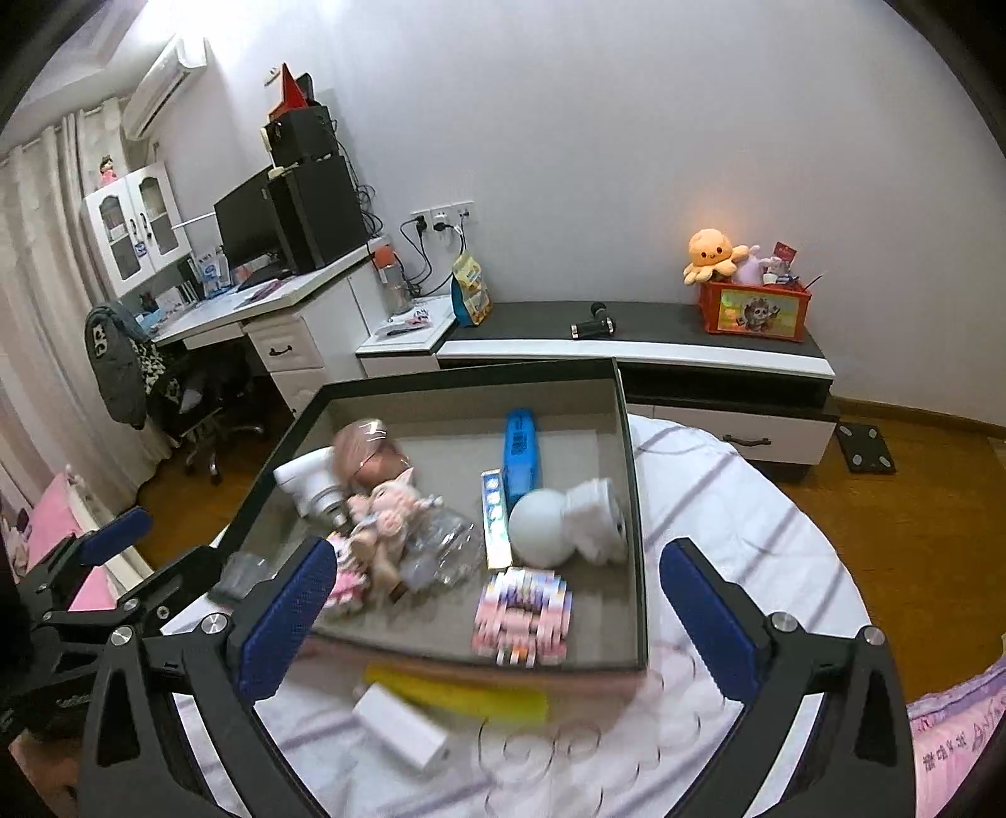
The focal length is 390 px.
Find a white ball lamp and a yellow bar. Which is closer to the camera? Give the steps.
White ball lamp: pixel (544, 526), depth ≈ 21.3 cm
Yellow bar: pixel (459, 696), depth ≈ 16.2 cm
Compare the depths: 16.2 < 21.3
Answer: yellow bar
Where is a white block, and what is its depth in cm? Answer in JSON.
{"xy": [403, 733], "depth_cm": 13.9}
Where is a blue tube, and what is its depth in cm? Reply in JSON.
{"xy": [520, 450], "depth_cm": 29.4}
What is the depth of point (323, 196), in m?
1.016
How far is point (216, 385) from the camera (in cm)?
147.5
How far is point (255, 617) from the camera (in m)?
0.066
